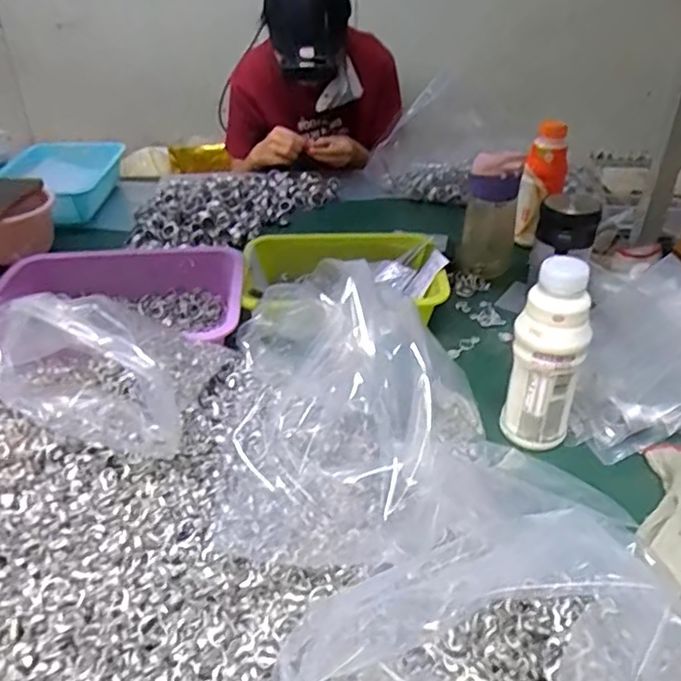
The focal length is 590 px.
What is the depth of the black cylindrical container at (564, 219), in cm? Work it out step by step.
Endpoints: (537, 223), (600, 223)
Actual span ≈ 7.0 cm
Span in the image = 600 - 537 = 63 px
Distance = focal length * actual span / span in the image = 590 * 7.0 / 63 = 65.6 cm
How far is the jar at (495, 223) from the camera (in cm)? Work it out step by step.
Endpoints: (502, 151), (483, 279)
Actual span ≈ 18.4 cm
Span in the image = sqrt((502 - 483)^2 + (279 - 151)^2) = 129 px
Distance = focal length * actual span / span in the image = 590 * 18.4 / 129 = 84.2 cm
